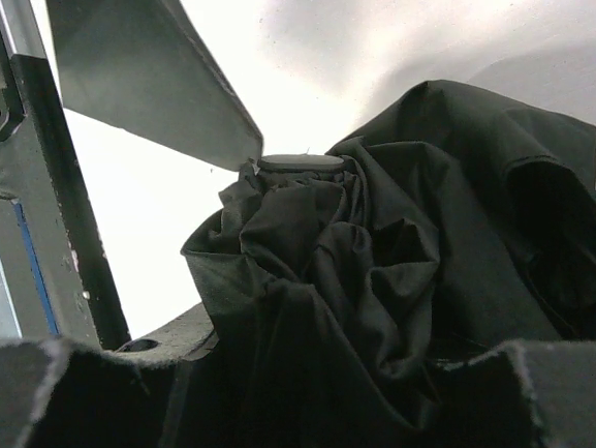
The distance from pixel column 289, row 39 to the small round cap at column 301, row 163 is 90mm.
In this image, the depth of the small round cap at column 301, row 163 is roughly 107mm.
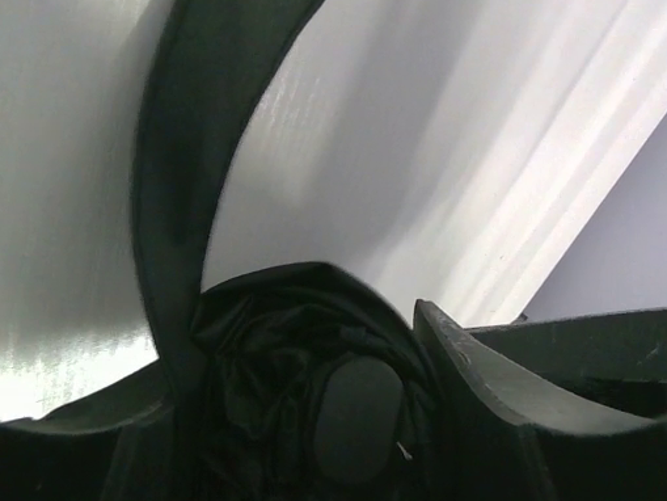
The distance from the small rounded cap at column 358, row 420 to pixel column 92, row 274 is 59mm.
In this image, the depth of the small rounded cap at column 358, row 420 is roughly 89mm.
